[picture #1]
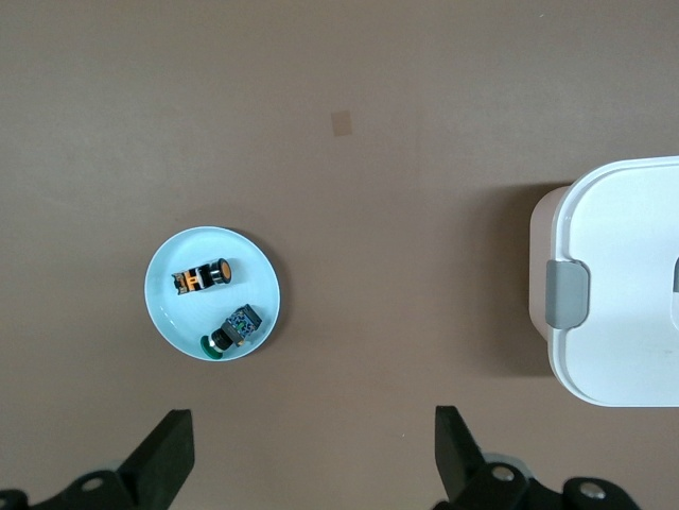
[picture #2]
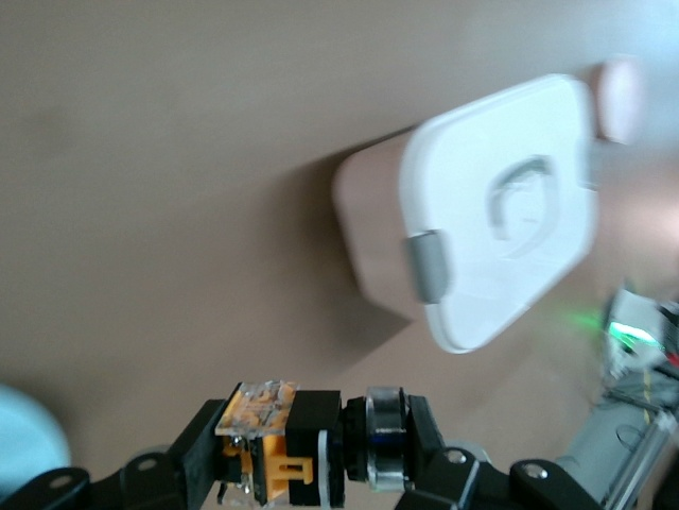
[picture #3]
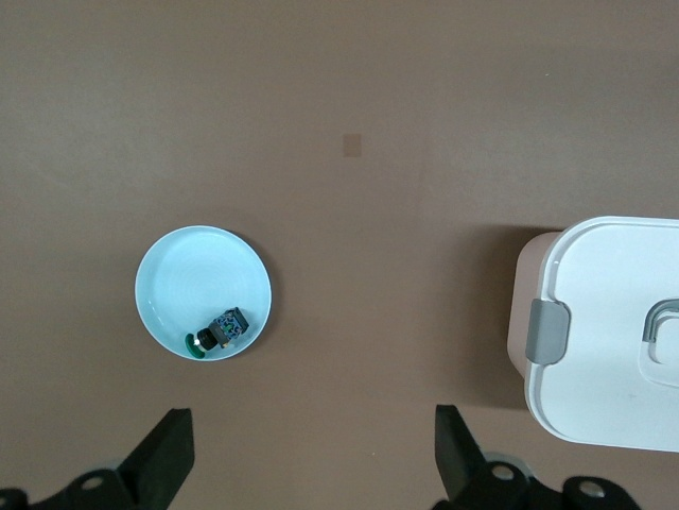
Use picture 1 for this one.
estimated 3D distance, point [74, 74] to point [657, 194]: 67.3 centimetres
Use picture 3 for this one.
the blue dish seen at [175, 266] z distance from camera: 56.4 centimetres
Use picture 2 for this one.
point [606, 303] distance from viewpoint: 103.5 centimetres
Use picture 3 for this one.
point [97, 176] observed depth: 55.4 centimetres
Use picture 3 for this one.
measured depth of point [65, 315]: 58.0 centimetres
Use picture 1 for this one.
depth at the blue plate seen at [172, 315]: 57.3 centimetres
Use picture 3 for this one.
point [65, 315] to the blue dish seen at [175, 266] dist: 18.0 centimetres
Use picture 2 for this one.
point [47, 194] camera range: 31.6 centimetres
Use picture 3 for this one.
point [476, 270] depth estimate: 55.5 centimetres
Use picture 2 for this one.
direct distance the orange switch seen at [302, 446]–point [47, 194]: 30.4 centimetres
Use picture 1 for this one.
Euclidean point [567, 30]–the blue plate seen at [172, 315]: 61.7 centimetres
